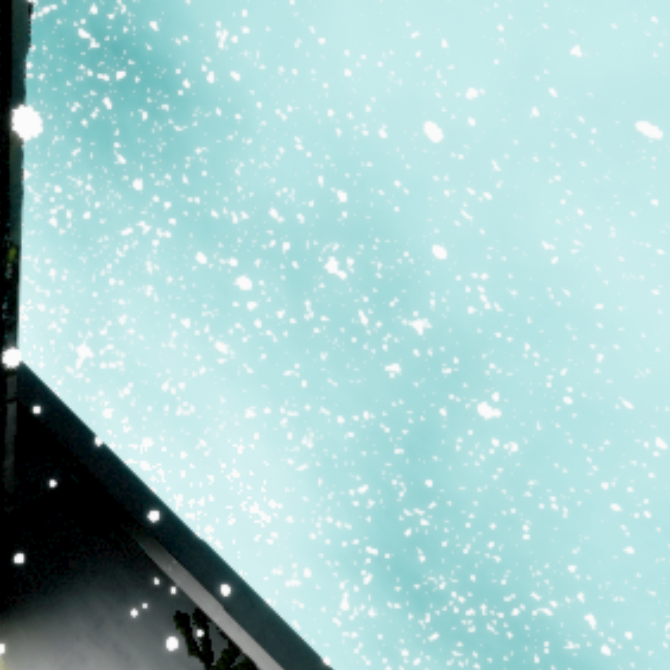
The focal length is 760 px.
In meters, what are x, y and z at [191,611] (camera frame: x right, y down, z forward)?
(-3.32, 5.99, 18.02)

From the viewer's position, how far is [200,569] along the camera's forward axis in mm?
17578

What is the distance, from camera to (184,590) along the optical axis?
1816 cm

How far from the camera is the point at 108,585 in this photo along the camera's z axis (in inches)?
696

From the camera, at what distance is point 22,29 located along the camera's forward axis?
6.85m

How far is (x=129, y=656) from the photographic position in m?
17.1

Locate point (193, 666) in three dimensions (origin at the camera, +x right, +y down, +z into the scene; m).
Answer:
(-3.14, 6.85, 17.42)

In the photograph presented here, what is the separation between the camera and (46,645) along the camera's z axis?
16619 mm

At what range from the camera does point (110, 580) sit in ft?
58.3

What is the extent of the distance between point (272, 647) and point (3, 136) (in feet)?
42.1

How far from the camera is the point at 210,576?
17.6 meters

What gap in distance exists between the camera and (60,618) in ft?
55.7

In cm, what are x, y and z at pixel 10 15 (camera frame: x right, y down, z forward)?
(-316, -310, 666)
